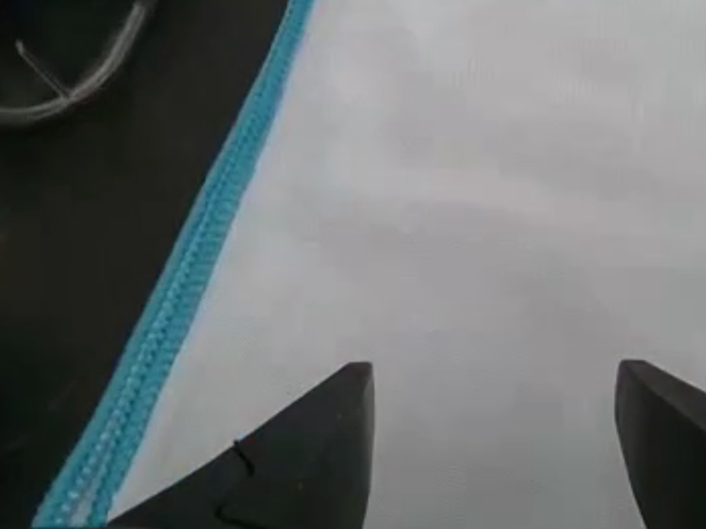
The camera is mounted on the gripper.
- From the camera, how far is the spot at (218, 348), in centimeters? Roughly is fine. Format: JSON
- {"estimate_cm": 15}
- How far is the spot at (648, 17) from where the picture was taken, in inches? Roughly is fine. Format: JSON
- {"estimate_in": 6}
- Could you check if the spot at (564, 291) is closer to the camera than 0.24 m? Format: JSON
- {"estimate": true}
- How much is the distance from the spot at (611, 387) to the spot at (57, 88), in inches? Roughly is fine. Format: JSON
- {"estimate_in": 6}
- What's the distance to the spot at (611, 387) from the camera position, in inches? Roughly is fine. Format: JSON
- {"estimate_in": 5}
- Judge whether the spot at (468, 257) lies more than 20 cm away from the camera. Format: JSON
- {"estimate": false}
